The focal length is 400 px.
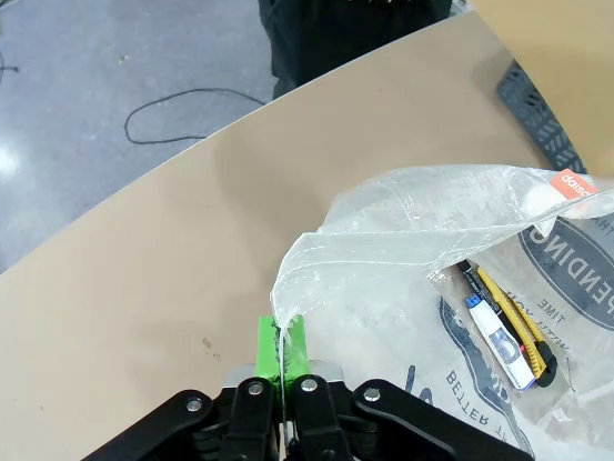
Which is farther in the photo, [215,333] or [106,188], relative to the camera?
[106,188]

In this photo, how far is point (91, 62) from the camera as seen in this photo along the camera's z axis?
1.44 metres

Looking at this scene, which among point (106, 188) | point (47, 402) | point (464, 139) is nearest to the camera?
point (47, 402)

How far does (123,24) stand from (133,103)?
1.515ft

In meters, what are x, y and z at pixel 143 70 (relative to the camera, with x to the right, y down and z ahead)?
(-0.650, -0.644, 1.430)

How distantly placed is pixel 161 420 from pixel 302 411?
37 mm

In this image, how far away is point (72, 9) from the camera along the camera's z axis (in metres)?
1.52

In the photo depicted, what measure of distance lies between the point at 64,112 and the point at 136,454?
1694 mm

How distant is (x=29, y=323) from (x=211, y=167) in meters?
0.24

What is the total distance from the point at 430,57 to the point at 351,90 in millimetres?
111

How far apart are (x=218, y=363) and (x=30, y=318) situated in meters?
0.20

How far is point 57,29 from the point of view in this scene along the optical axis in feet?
4.87

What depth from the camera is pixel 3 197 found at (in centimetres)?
129.6

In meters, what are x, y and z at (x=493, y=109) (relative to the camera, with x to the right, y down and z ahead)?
(0.209, -0.139, 0.406)

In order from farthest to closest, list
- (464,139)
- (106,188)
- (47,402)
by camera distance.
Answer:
(106,188)
(464,139)
(47,402)

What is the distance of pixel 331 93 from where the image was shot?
40.4cm

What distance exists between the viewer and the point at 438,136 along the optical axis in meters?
0.39

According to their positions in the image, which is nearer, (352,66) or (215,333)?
(215,333)

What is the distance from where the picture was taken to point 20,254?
125.0 cm

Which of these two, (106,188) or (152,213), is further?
(106,188)

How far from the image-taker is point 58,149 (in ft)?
4.40

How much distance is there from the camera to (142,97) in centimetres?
139.9

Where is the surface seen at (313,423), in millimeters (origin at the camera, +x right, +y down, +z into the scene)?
(2, 47, 89)
